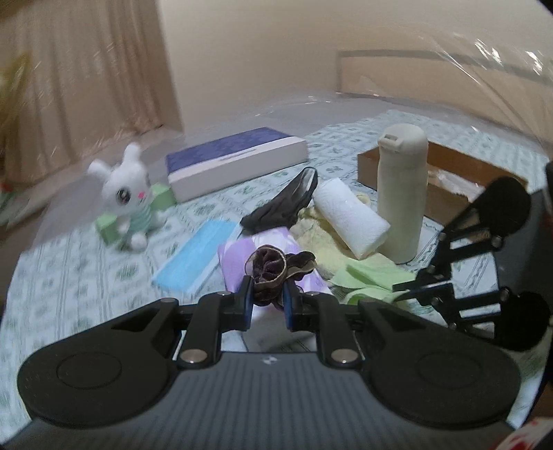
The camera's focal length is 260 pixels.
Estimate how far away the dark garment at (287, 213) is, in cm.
40.5
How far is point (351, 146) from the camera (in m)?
0.717
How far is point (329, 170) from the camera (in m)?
0.601
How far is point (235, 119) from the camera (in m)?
1.302
